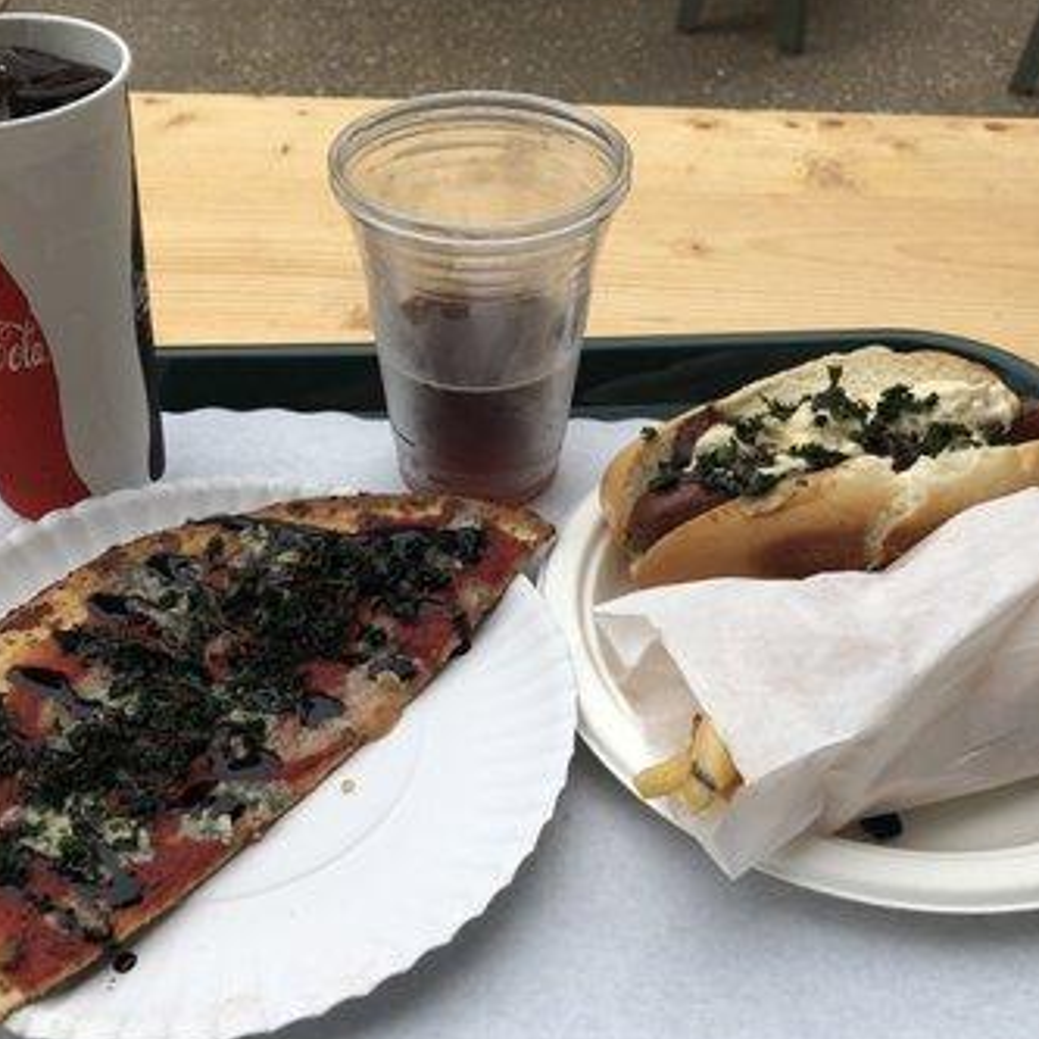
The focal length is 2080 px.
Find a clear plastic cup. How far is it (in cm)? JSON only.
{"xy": [478, 276], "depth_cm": 65.1}
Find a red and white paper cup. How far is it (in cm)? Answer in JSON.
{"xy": [26, 257], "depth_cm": 61.7}
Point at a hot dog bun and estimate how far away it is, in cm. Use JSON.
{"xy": [831, 497], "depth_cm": 63.3}
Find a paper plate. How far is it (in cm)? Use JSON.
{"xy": [310, 862], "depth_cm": 57.2}
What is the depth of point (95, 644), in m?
0.619
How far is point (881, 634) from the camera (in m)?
0.581
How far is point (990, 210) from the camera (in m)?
0.848
